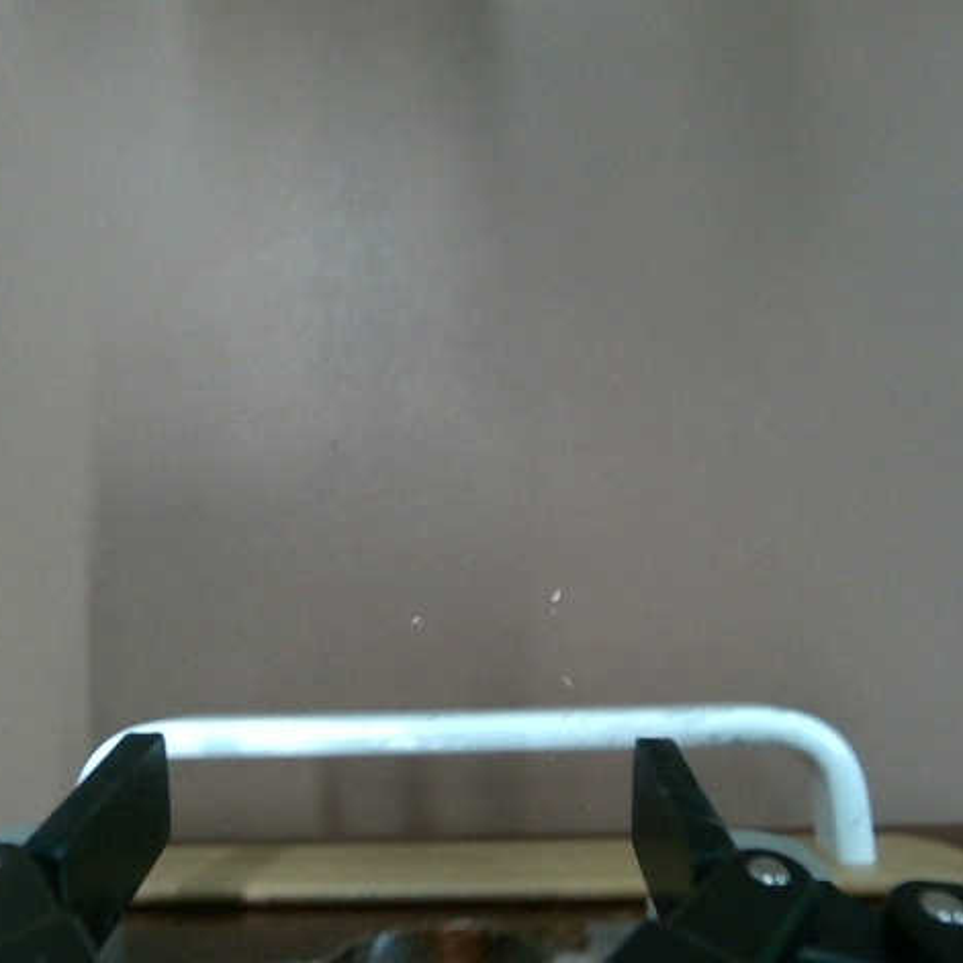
How far must I translate sideways so my jaws align with the white handle?
=> 5.7 centimeters right
Need depth of the white handle from the camera.
=> 26.3 centimeters
